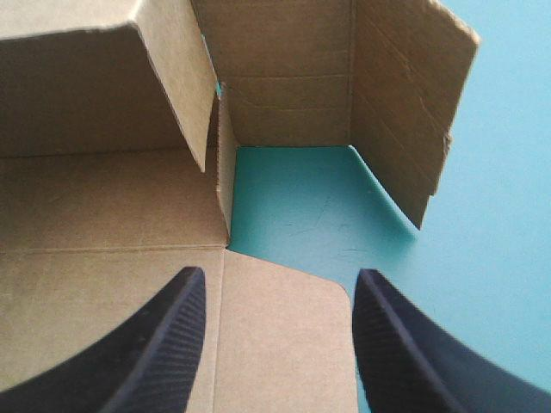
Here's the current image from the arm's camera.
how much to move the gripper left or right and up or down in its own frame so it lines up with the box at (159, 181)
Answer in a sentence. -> The in-plane displacement from the gripper axis to the box at (159, 181) amounts to 10.3 centimeters to the left and 5.4 centimeters down.
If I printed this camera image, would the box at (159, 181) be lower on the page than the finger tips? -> No.
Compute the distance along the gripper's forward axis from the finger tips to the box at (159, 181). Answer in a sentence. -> The along-axis distance from the fingertips to the box at (159, 181) works out to 24.7 centimeters.
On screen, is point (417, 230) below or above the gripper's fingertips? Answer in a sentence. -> In the photo, point (417, 230) is above the gripper's fingertips.
